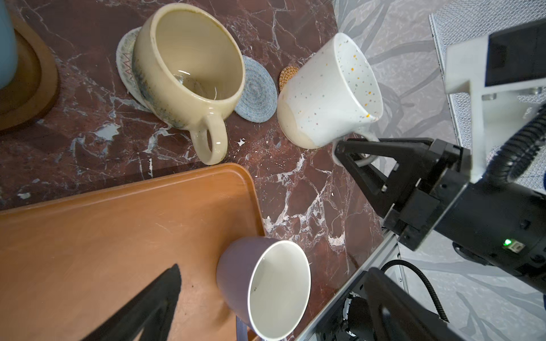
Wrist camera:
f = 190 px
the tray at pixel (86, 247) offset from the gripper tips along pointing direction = 6.7 cm.
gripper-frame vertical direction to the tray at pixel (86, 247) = Down.
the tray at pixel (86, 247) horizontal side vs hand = Left.
